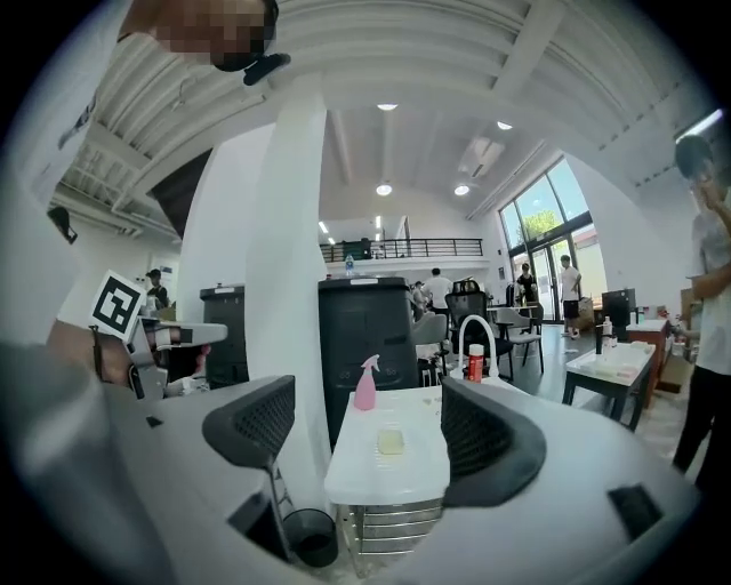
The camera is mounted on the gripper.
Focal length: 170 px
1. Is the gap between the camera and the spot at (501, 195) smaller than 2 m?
No.
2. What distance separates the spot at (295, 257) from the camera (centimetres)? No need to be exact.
That's 56 cm.
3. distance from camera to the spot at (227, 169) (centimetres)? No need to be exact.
It's 108 cm away.
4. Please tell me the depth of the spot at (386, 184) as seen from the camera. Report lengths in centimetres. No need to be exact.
Maybe 521 cm.
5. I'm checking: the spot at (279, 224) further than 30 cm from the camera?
Yes.
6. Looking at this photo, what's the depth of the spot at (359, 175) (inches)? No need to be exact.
Roughly 203 in from the viewpoint.
